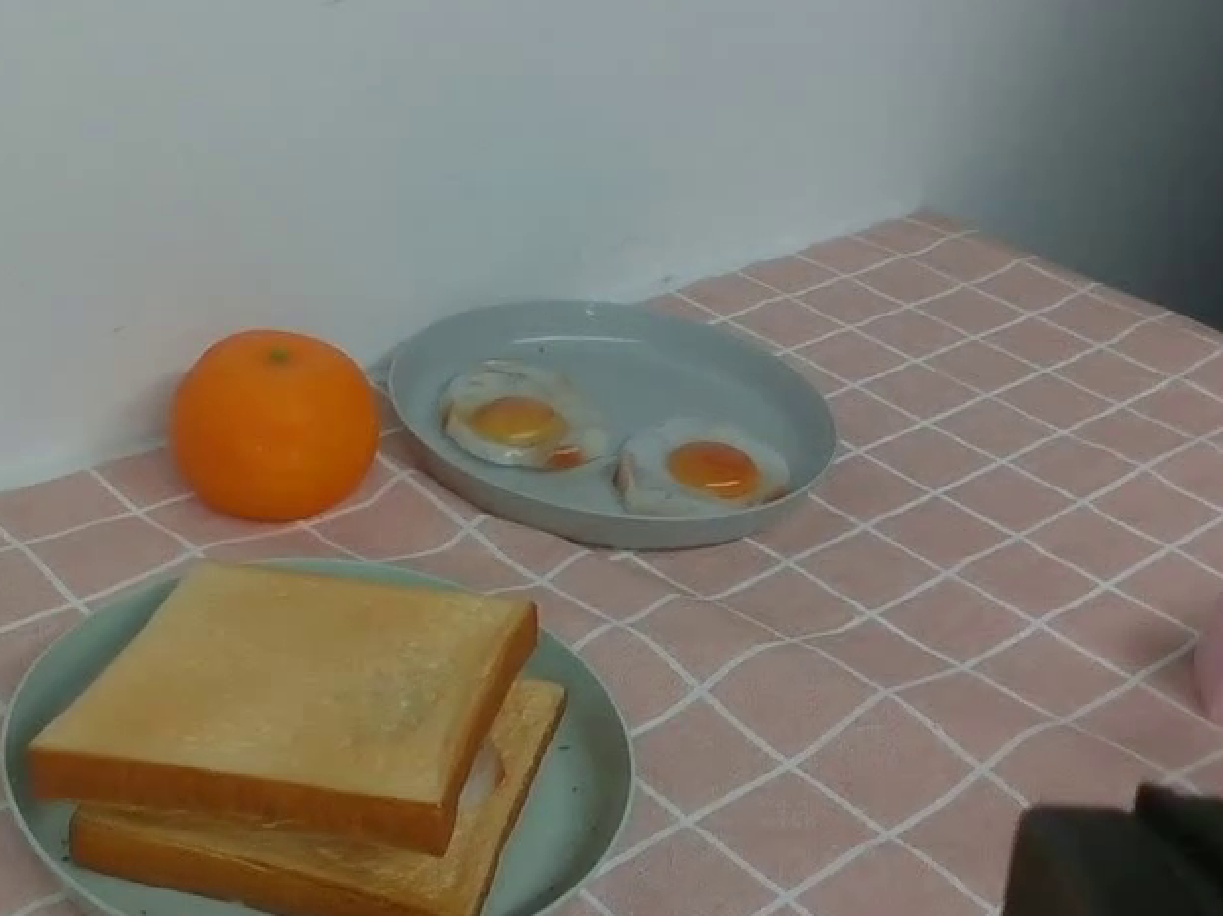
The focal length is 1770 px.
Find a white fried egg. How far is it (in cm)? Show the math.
Position in the image: (520, 421)
Edge pixels: (440, 406), (599, 422)
Apparent size = sqrt((599 - 440)**2 + (422 - 406)**2) = 160 px
Physical size ~ 6.9 cm
Distance = focal length * physical size / apparent size = 1770 * 6.9 / 160 = 76.3 cm
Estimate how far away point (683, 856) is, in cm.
56.3
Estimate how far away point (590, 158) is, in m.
0.812
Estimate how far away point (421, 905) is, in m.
0.487
